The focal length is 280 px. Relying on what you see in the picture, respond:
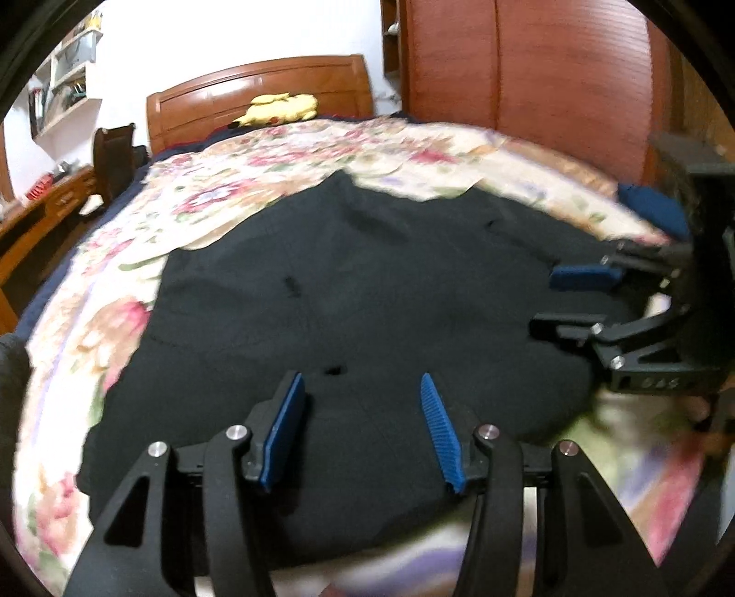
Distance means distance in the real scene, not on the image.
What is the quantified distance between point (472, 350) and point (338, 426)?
0.278 feet

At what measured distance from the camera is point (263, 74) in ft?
4.020

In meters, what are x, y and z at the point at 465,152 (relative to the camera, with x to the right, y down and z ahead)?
(0.284, -0.433, 0.678)

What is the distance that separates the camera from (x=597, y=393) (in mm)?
129

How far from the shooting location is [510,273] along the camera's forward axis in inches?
7.98

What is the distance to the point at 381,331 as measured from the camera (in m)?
0.164

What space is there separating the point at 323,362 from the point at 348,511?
79 mm

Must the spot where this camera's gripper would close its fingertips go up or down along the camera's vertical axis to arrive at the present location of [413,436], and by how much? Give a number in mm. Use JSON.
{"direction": "down", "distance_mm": 20}

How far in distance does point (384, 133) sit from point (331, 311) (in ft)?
3.615

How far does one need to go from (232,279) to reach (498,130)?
47.01 inches

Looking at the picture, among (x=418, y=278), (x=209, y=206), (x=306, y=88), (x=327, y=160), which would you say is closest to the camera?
(x=418, y=278)

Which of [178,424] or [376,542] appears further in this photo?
[178,424]

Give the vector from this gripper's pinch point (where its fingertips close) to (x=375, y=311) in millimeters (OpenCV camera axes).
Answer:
(7, -31, 45)

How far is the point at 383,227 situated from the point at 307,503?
0.212 meters

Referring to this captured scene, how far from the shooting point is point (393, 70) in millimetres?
1446

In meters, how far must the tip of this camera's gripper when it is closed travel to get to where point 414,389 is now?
0.025

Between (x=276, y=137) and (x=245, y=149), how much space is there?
0.213 meters

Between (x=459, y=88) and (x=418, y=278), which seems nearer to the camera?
(x=418, y=278)

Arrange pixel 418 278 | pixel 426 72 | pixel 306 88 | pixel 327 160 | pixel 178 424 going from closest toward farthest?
pixel 178 424
pixel 418 278
pixel 327 160
pixel 426 72
pixel 306 88

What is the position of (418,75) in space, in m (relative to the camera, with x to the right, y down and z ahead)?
(0.305, -1.308, 1.186)

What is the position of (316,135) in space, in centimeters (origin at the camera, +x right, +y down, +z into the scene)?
(-23.0, -81.0, 115.6)

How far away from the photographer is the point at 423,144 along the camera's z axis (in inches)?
29.92

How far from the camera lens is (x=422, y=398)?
0.374ft

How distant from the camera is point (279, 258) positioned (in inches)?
8.87

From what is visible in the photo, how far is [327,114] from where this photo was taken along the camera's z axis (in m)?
1.492

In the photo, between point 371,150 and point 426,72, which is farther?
point 426,72

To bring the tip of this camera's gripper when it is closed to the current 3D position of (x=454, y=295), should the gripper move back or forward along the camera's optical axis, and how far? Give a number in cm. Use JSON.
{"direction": "forward", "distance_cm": 5.1}
